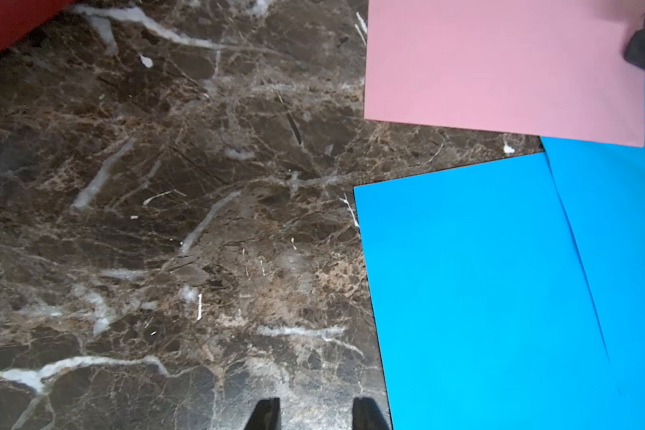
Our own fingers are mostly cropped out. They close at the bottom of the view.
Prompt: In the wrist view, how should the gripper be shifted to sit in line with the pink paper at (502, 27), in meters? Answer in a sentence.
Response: The lateral and vertical move bringing the gripper in line with the pink paper at (502, 27) is 0.112 m right and 0.104 m up.

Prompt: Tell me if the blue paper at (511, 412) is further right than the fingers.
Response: Yes

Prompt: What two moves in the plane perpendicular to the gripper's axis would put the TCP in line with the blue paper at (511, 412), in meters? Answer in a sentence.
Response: The alignment correction needed for the blue paper at (511, 412) in the gripper's frame is 0.120 m right and 0.092 m down.

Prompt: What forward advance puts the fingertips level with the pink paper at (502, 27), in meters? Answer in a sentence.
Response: For the fingertips to be even with the pink paper at (502, 27), the arm must advance 0.161 m.

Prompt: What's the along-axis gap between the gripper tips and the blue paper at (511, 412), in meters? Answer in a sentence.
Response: Ignoring sideways offset, the blue paper at (511, 412) is ahead of the fingertips along the gripper's axis by 0.065 m.

